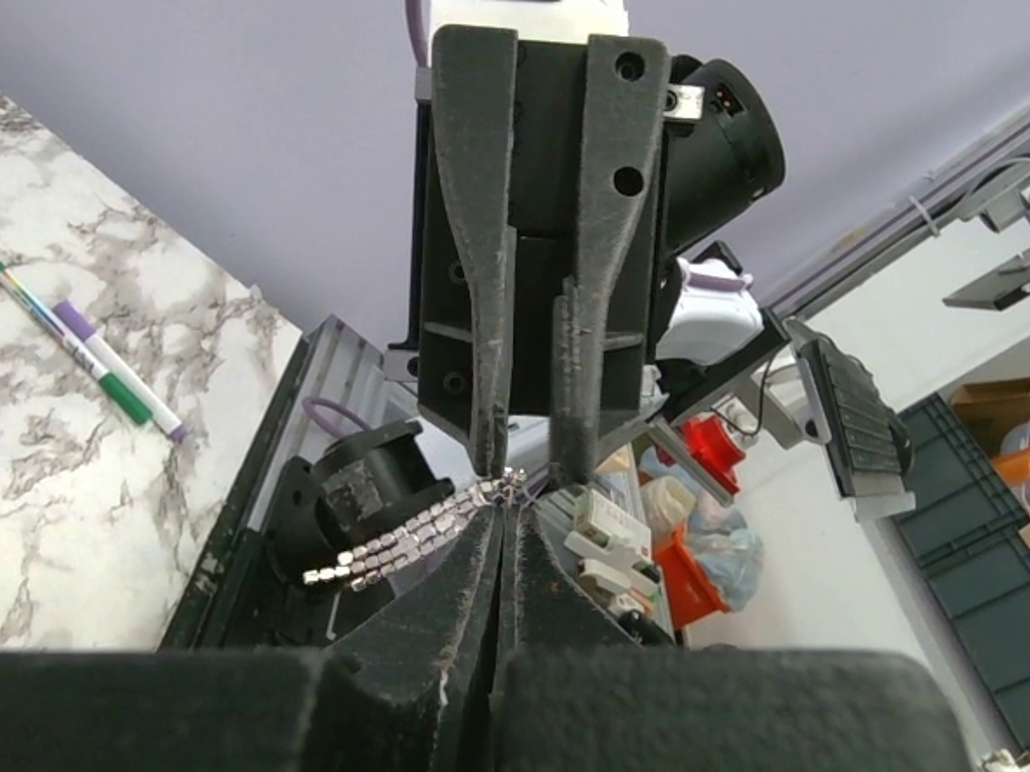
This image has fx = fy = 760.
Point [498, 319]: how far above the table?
0.364m
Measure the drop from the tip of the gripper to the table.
0.345m
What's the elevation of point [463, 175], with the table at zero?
0.368m
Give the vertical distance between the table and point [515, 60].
0.390m
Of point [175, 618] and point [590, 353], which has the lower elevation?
Point [175, 618]
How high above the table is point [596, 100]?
0.400m
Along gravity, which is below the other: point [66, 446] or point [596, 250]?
Point [66, 446]
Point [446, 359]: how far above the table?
0.330m
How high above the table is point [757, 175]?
0.421m
